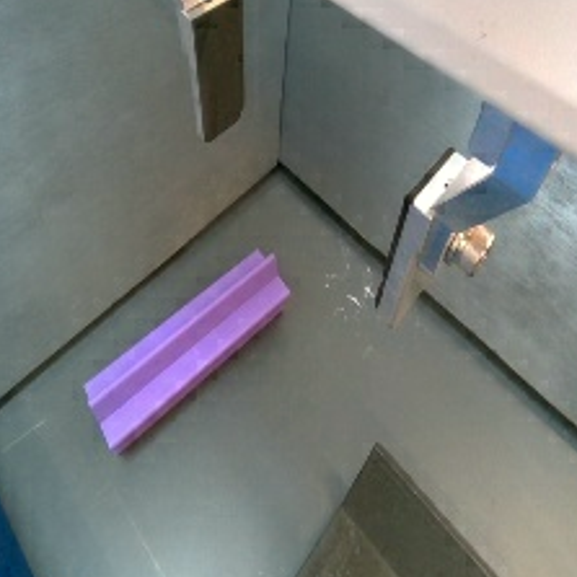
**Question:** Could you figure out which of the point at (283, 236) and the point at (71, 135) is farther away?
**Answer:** That would be the point at (283, 236).

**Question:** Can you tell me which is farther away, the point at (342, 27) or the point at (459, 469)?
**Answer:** The point at (342, 27) is farther.

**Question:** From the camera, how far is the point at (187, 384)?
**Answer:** Roughly 278 mm from the viewpoint.

